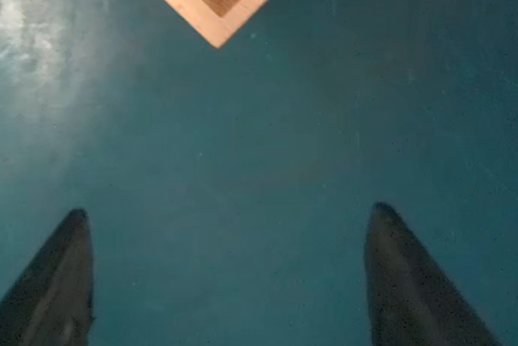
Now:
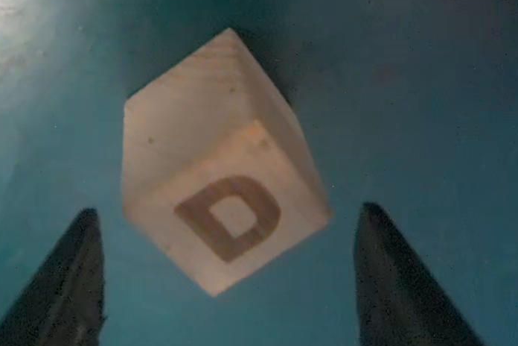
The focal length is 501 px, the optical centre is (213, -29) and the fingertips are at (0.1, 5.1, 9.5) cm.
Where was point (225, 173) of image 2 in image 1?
out of view
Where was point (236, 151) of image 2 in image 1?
out of view
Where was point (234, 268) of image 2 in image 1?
[226, 22]
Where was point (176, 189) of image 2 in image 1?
out of view
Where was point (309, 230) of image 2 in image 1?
out of view
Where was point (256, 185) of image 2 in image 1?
out of view
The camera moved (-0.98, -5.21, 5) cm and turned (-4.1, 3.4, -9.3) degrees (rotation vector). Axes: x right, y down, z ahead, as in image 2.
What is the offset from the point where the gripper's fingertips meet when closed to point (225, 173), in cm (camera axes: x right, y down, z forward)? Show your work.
In image 1: out of view, so can't triangulate
Depth by eye ≈ 8.5 cm
Right of the camera ≈ 0.2 cm
Down from the camera ≈ 3.2 cm
Offset = (right, down, depth) - fingertips = (0.2, 3.2, 8.5) - (0.1, 5.1, 9.5) = (0.1, -1.9, -1.0) cm
If I closed now, would that point be between the fingertips? no
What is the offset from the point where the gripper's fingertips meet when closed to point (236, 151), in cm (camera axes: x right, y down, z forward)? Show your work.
In image 1: out of view, so can't triangulate
Depth by eye ≈ 8.4 cm
Right of the camera ≈ 0.4 cm
Down from the camera ≈ 2.8 cm
Offset = (right, down, depth) - fingertips = (0.4, 2.8, 8.4) - (0.1, 5.1, 9.5) = (0.3, -2.3, -1.1) cm
If I closed now, would that point be between the fingertips? no
